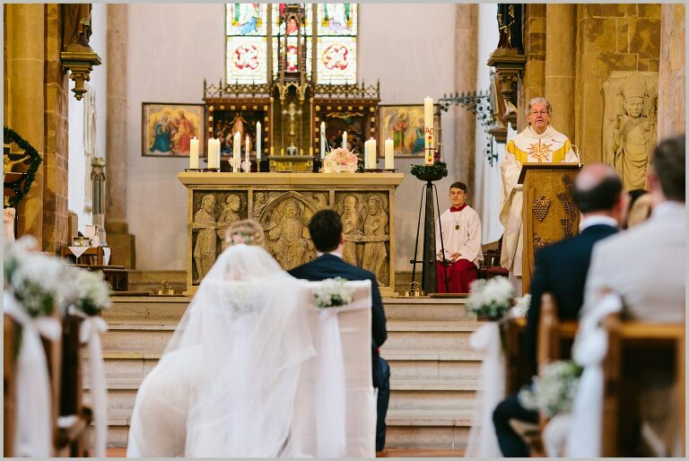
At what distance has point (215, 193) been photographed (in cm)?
1083

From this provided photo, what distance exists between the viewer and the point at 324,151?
548 inches

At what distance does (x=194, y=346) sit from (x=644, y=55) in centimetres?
775

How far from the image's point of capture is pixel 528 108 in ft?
34.5

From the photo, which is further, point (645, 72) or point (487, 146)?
point (487, 146)

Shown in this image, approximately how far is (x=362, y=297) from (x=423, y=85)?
13.9 m

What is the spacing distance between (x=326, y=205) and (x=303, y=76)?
7.08 metres

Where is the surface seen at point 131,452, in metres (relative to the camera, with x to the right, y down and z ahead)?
(-1.12, 1.16, 5.89)

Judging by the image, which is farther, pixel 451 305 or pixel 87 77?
pixel 87 77

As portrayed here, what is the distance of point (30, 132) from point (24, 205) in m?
0.77

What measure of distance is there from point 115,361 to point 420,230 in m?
11.6

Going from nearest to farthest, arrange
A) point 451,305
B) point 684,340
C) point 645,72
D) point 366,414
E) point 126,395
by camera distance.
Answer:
point 684,340 < point 366,414 < point 126,395 < point 451,305 < point 645,72

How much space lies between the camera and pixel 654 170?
3967 millimetres

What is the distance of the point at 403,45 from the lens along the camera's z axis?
19.6 metres

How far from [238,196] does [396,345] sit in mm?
2896

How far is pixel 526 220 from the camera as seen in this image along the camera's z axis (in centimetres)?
859

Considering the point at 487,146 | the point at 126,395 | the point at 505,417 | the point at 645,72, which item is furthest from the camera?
the point at 487,146

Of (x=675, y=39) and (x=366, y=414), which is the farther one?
(x=675, y=39)

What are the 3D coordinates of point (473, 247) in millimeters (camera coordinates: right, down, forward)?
(1407, 191, 12297)

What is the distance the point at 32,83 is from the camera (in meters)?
11.8

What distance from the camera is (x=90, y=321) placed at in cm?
472

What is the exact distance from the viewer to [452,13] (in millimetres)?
19688

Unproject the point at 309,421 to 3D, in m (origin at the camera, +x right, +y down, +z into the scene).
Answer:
(-0.19, 1.00, 5.90)
